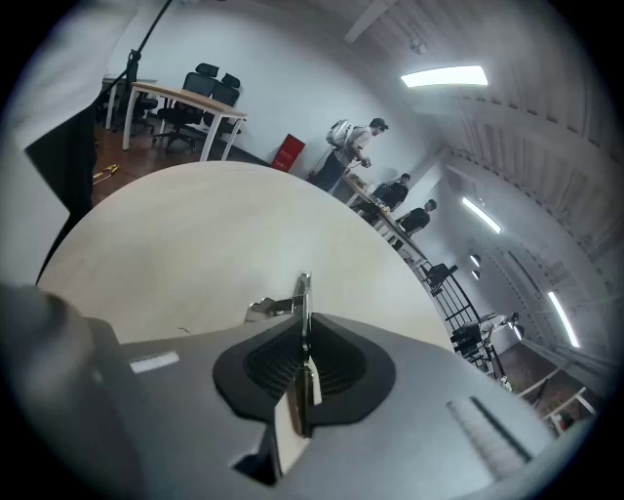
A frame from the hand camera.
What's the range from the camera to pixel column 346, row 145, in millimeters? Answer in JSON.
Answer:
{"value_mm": 1299}
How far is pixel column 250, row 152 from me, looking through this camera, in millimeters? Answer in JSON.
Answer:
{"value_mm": 1705}
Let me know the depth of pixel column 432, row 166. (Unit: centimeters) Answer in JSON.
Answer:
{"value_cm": 182.2}
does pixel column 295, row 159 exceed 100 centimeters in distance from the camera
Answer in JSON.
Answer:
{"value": true}
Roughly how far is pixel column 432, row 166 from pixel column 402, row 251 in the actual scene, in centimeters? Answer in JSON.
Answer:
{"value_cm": 164.0}
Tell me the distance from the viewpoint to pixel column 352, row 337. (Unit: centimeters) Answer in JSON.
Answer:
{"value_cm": 6.9}
